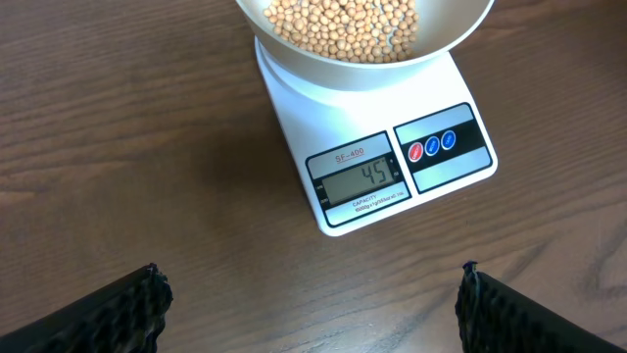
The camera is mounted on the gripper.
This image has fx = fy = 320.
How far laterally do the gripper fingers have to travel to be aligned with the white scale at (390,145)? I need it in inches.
right by 2.3 inches
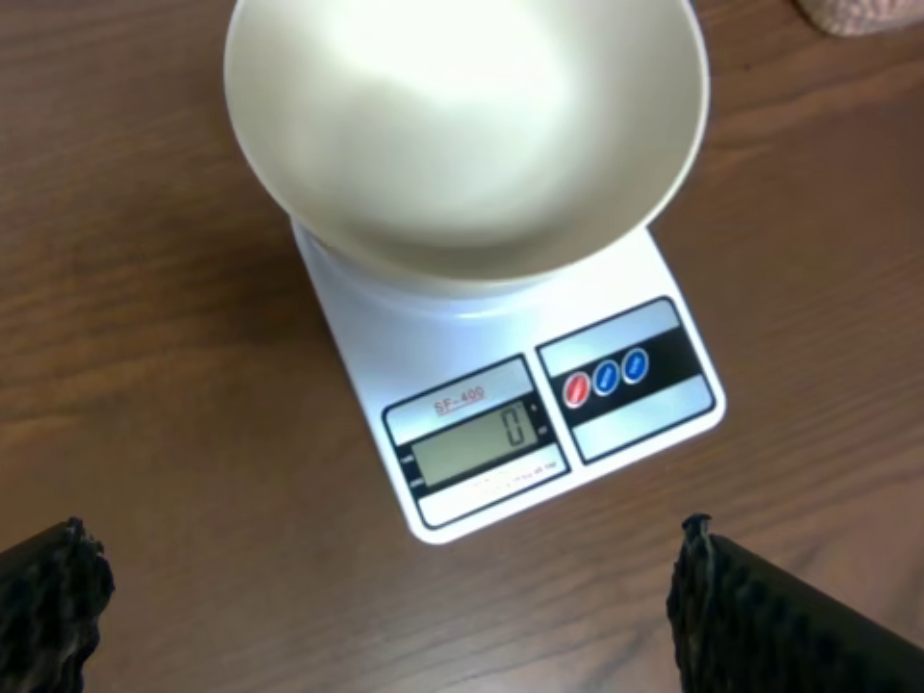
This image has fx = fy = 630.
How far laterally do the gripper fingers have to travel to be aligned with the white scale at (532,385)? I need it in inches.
right by 2.4 inches
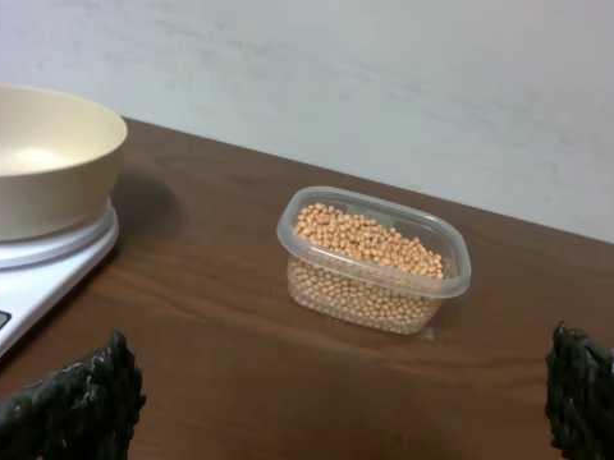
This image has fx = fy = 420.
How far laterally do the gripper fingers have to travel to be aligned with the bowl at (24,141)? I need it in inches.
left by 10.8 inches
